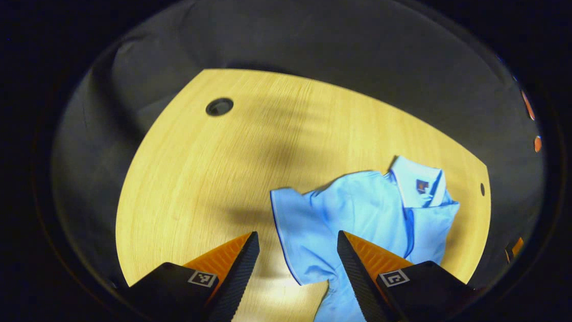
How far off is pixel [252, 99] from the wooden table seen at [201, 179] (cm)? 21.2cm
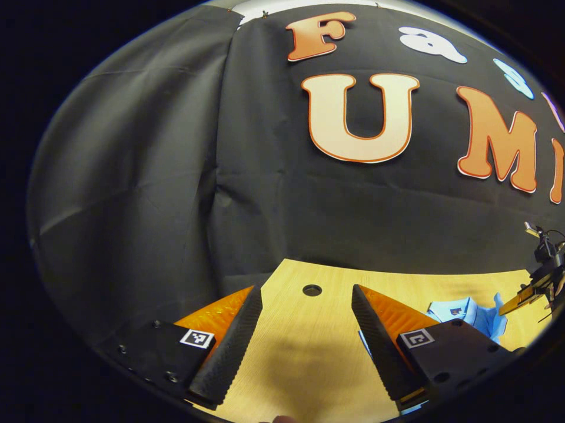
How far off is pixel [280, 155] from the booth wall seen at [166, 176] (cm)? 34.8cm
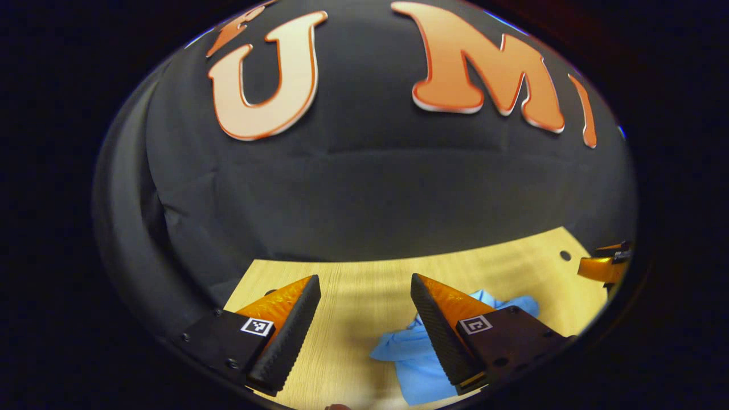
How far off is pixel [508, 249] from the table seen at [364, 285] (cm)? 41.5cm
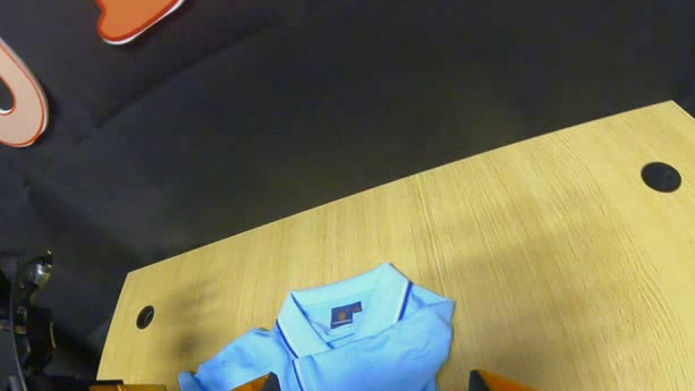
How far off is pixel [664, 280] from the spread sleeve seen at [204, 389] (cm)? 57.0cm
